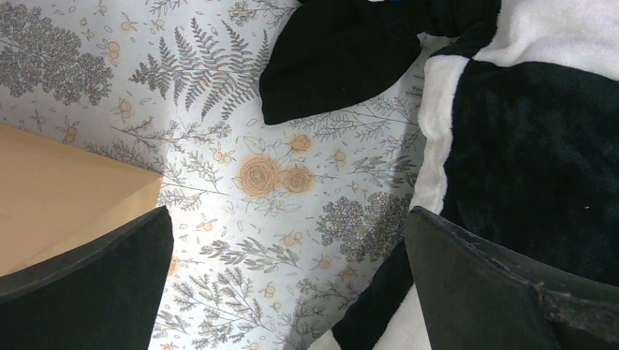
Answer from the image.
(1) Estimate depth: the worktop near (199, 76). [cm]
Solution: I'd say 40.5 centimetres.
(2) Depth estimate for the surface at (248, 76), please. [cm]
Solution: I'd say 41.1 centimetres.
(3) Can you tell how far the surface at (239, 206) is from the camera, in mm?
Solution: Looks like 432 millimetres.
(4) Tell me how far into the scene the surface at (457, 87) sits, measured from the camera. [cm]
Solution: Maybe 31.7 centimetres.
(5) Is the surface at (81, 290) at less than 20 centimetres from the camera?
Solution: Yes
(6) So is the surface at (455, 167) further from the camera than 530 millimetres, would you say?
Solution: No
